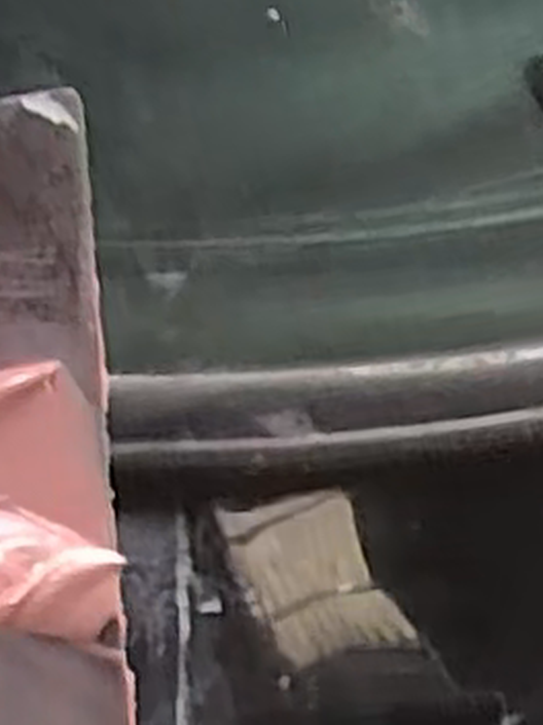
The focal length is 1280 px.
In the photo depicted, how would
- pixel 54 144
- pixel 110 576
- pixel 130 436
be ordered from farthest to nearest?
1. pixel 130 436
2. pixel 110 576
3. pixel 54 144

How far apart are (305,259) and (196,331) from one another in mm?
43

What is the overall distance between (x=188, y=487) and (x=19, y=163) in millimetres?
130

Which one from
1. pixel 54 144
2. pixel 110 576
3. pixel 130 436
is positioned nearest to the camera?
pixel 54 144

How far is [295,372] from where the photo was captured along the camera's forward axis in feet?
1.05

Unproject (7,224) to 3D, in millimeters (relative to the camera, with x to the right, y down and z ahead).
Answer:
(-43, -22, 206)

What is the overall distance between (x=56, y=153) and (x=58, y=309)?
0.087 ft

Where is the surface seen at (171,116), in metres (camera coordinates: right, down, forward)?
(-0.025, -0.063, 0.323)

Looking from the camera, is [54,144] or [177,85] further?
[177,85]

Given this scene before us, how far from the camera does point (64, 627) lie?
0.23 m

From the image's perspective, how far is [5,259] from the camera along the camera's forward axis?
20.9 centimetres

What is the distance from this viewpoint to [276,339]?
0.32 m

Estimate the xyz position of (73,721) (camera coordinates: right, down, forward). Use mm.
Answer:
(-36, 64, 241)

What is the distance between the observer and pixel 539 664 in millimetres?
343

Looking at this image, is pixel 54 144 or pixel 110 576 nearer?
pixel 54 144

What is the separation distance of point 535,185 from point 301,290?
78 millimetres

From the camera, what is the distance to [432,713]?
33.9cm

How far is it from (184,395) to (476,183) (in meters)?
0.11

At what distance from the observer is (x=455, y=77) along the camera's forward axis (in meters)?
0.36

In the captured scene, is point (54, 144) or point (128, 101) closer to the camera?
point (54, 144)

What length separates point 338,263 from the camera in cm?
34.5

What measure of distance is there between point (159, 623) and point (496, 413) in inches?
3.82

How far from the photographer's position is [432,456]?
0.33 metres
